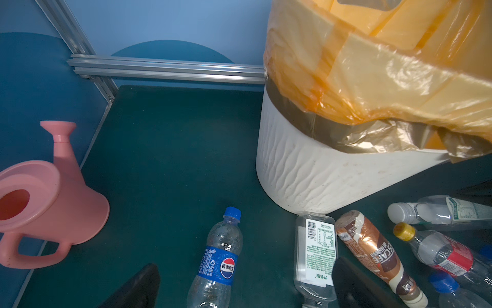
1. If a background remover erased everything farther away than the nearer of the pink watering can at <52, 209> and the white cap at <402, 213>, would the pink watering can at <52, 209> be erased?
no
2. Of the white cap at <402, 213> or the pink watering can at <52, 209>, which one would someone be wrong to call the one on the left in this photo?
the white cap
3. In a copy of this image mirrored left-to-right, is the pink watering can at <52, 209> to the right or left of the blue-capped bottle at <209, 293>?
right
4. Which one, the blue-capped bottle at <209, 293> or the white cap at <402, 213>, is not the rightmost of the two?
the blue-capped bottle
